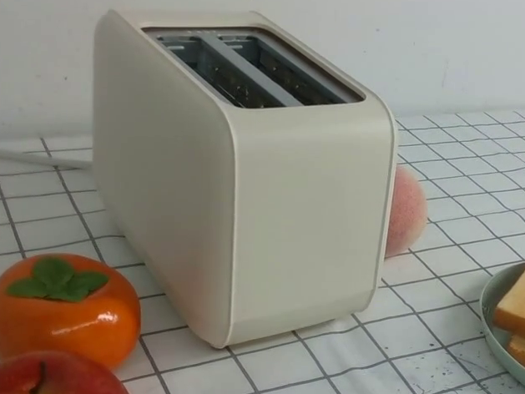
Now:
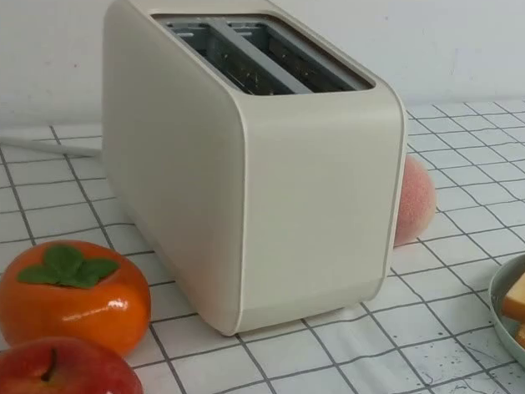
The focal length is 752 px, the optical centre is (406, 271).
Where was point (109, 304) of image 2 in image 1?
[99, 317]
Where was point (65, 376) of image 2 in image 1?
[54, 391]
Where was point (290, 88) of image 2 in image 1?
[280, 101]
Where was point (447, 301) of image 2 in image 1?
[439, 312]
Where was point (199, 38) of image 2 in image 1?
[190, 52]
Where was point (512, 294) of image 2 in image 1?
[503, 305]
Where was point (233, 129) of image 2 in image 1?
[223, 142]
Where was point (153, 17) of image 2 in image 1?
[143, 30]
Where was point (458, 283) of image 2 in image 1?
[449, 294]
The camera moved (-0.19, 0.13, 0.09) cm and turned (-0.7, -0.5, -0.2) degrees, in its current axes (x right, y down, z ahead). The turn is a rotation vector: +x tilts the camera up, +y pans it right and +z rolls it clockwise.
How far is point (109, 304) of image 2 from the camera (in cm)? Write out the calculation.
Same point in image 1: (99, 317)
Lens distortion: small
With the camera's turn undone = (99, 317) rotated by (0.7, 0.5, 0.2) degrees = (107, 307)
Parallax in y = 307 - 304 = 3 px, too small to triangulate
Estimated depth: about 44.1 cm
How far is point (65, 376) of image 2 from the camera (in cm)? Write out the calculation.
Same point in image 1: (54, 391)
Lens distortion: small
With the camera's turn undone = (54, 391) rotated by (0.7, 0.5, 0.2) degrees = (62, 380)
Parallax in y = 380 - 376 = 4 px, too small to triangulate
Estimated depth: about 35.6 cm
